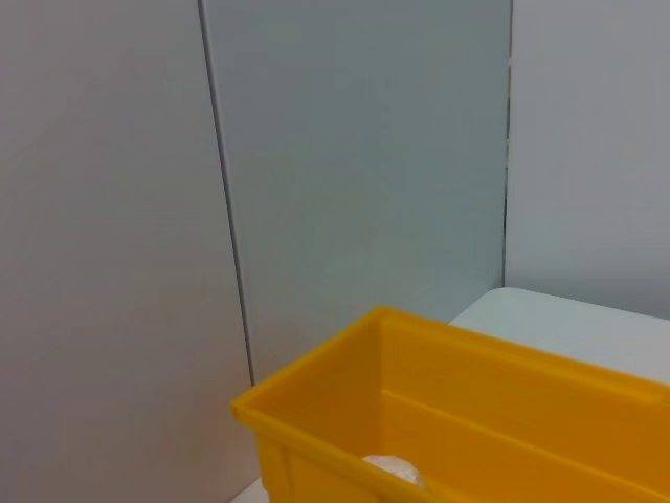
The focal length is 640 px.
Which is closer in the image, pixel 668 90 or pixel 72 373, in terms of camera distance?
pixel 72 373

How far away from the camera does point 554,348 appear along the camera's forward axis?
598 mm

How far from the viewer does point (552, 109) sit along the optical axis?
2.248 ft

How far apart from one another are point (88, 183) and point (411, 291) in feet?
1.13

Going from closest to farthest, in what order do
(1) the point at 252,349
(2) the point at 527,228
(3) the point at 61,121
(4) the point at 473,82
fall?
(3) the point at 61,121
(1) the point at 252,349
(4) the point at 473,82
(2) the point at 527,228

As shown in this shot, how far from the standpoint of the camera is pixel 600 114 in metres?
0.66

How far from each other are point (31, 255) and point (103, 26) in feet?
0.38

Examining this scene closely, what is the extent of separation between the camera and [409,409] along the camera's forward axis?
0.43 m

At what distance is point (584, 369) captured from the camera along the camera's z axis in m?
0.35

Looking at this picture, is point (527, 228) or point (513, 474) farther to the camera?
point (527, 228)

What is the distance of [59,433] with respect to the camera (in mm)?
332

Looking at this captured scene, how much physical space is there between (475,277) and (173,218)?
0.42 meters

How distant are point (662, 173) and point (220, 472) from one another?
520 mm

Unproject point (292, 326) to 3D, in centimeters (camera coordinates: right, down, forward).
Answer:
(-2.6, 5.2, 46.4)

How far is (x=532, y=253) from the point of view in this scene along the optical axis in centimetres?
74.4

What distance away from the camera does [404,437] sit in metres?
0.44

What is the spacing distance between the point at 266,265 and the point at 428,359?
125mm

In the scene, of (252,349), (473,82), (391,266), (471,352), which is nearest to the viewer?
(471,352)

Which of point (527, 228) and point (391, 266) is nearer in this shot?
point (391, 266)

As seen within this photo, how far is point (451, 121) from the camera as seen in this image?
23.96 inches

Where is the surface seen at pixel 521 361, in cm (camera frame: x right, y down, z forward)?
(11.1, 6.1, 36.9)

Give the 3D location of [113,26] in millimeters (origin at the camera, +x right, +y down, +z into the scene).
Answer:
(-107, -114, 321)

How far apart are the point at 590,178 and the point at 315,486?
1.657ft
